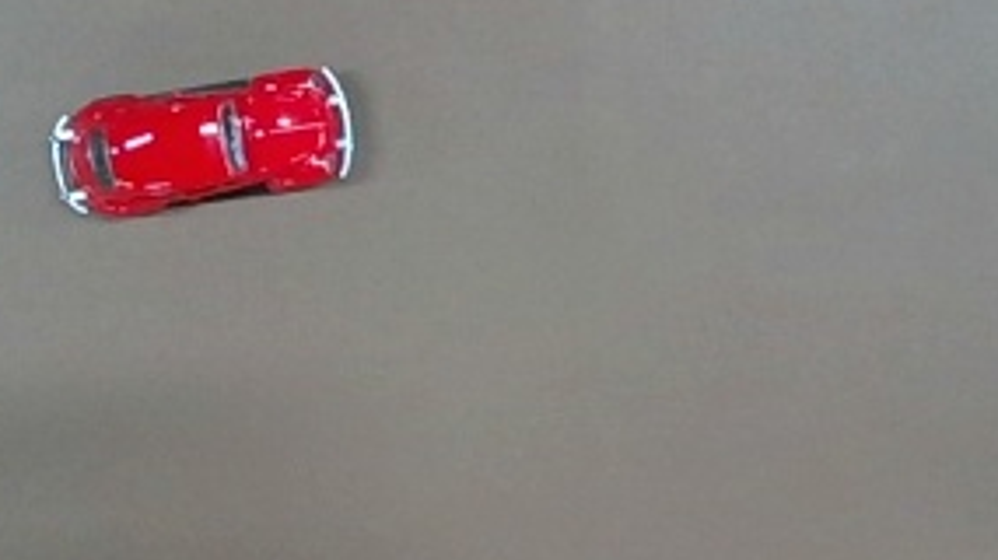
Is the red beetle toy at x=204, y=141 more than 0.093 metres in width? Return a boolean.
false
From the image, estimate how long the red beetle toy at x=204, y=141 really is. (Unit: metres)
0.118 metres
